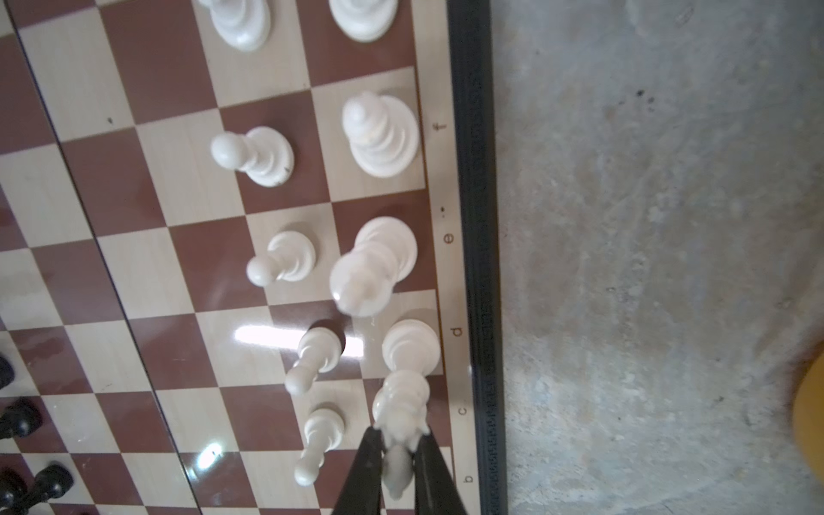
[request] Taking min over x of the image's centre point and the pawn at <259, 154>, which would be picked, the centre or the object?
[reply] the object
[request] Which way must the camera pan, left or right, for the pawn to arrive at the middle of the frame?
[reply] left
[request] If x were measured leftward from the right edge, which of the board at <147, 347> and the image centre would have the higher x, the object or the centre?
[reply] the object
[request] Splitting the image down the middle and listing items per half, on which half's list, left or right, does the board at <147, 347> not appear?
[reply] right
